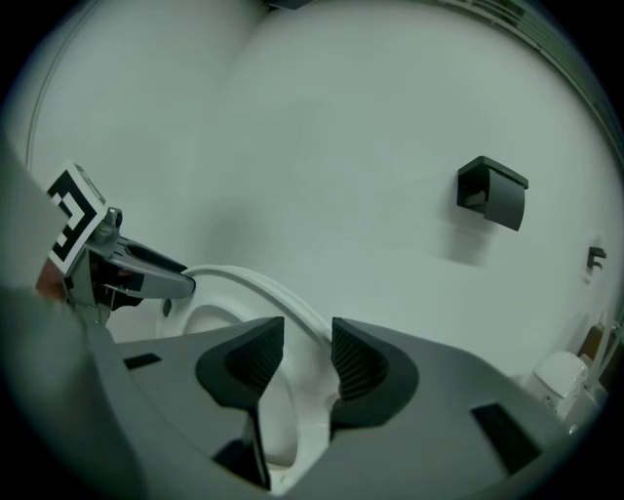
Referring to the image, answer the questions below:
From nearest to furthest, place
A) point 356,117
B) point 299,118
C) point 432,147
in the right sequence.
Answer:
1. point 432,147
2. point 356,117
3. point 299,118

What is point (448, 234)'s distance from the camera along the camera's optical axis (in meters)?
0.288

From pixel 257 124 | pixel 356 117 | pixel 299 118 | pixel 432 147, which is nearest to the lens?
pixel 432 147

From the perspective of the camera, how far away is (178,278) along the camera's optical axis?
126 millimetres

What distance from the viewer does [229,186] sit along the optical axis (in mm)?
479

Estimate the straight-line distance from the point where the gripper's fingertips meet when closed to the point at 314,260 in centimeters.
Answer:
30.0

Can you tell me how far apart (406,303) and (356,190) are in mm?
322

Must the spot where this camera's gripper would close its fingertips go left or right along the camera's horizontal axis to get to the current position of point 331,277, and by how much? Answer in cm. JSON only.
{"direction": "right", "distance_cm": 6.3}

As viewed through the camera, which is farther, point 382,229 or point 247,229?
point 247,229

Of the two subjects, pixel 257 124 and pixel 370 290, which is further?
pixel 257 124

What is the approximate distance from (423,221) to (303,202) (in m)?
0.316

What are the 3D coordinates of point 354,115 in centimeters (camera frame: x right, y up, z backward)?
(12.0, 36.9, -32.3)

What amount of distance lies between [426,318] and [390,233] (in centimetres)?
26.1

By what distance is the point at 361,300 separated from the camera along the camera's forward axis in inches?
14.74

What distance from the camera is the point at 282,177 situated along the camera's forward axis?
16.15 inches

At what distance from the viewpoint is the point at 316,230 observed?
395 millimetres

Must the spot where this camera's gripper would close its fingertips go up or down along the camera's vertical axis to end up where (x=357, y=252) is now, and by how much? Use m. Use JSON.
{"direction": "up", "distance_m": 0.039}

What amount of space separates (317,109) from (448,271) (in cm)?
58.9

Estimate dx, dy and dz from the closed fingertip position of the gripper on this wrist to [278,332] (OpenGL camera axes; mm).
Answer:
(-17, -8, 11)

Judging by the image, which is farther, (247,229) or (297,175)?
(247,229)

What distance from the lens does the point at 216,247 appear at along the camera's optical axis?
20.77 inches

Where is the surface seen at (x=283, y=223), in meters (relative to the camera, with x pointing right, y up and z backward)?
(-0.083, 0.071, -0.425)

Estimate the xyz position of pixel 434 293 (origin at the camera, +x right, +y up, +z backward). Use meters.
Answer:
(0.322, -0.122, -0.310)

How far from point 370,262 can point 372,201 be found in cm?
15.2

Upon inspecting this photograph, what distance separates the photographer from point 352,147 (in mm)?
339

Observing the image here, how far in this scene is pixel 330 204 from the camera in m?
0.376

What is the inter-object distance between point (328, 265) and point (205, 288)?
29.9 centimetres
